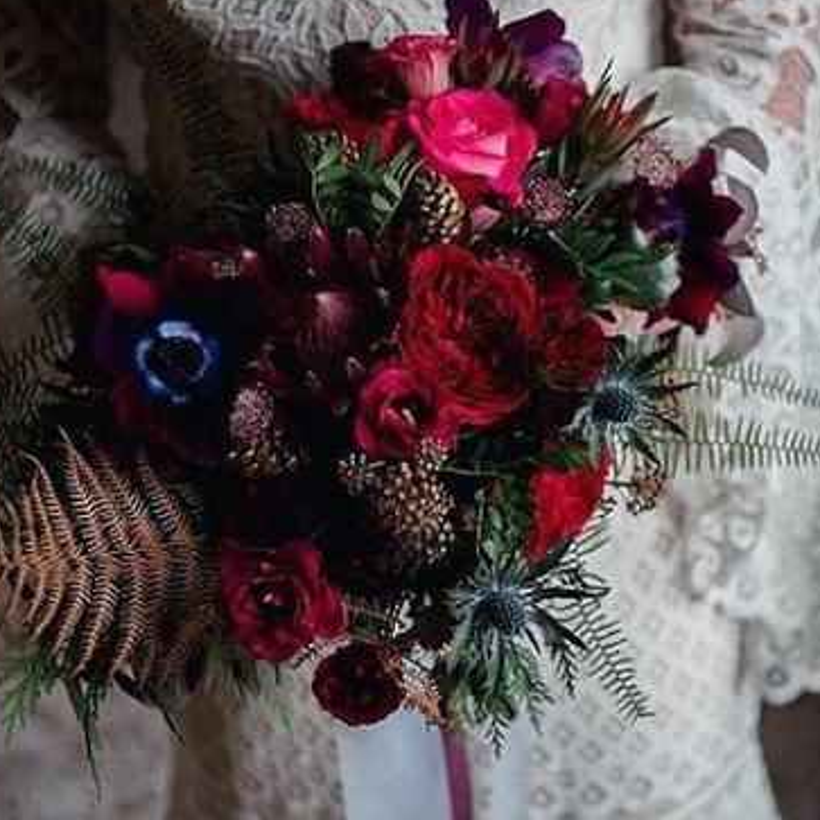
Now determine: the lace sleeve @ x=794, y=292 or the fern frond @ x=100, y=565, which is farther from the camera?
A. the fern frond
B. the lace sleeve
B
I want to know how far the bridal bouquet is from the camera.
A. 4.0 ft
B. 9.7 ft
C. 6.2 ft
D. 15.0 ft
A
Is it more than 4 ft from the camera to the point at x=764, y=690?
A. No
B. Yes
B
